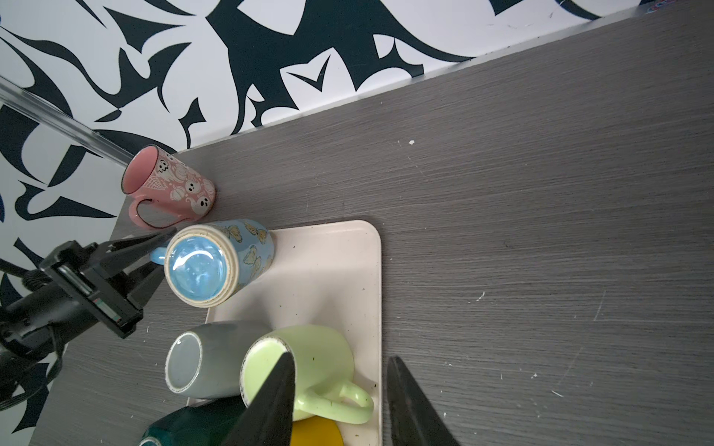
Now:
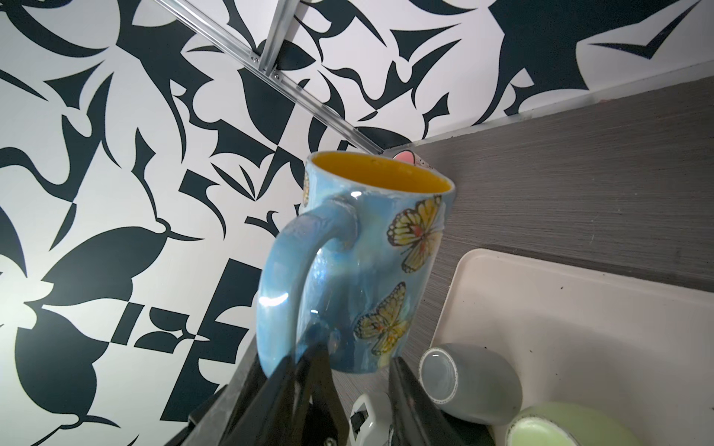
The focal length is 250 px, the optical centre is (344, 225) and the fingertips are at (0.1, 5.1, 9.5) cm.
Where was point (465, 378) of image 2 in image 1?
[210, 347]
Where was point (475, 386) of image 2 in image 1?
[225, 352]
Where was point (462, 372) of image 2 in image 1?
[207, 344]
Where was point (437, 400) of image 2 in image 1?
[182, 388]
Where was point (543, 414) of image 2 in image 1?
[270, 335]
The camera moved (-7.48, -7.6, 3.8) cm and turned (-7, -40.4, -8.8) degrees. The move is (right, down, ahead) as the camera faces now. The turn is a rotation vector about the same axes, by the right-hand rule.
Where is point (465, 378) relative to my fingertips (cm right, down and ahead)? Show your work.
Same point in image 1: (210, 347)
Lens distortion: small
Corrected for the turn = (210, 347) rotated by (7, 40.4, 8.8) degrees = (387, 293)
Shift in y = 293 - 378 = -85 px
Pixels from centre = 293 - 225 = 68 px
Depth = (focal length × move down - pixels from centre × move ahead) / shift = (250 × (-7.6) - 68 × 3.8) / (-85) = (-1900 - 258.4) / (-85) = -2158.4 / (-85) = 25.4 cm
Right of the camera ≈ 12.4 cm
Down from the camera ≈ 14.6 cm
From the fingertips = (right, down, depth) - fingertips = (12.4, 14.6, 25.4) - (0.1, 5.1, 9.5) = (12.3, 9.5, 15.9) cm
Between the fingers? no
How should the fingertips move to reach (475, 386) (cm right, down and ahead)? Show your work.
Same point in image 1: (225, 352)
Lens distortion: small
Corrected for the turn = (225, 352) rotated by (7, 40.4, 8.8) degrees = (398, 302)
Shift in y = 302 - 386 = -84 px
Pixels from centre = 302 - 225 = 77 px
Depth = (focal length × move down - pixels from centre × move ahead) / shift = (250 × (-7.6) - 77 × 3.8) / (-84) = (-1900 - 292.6) / (-84) = -2192.6 / (-84) = 26.1 cm
Right of the camera ≈ 13.8 cm
Down from the camera ≈ 15.8 cm
From the fingertips = (right, down, depth) - fingertips = (13.8, 15.8, 26.1) - (0.1, 5.1, 9.5) = (13.7, 10.7, 16.6) cm
Between the fingers? no
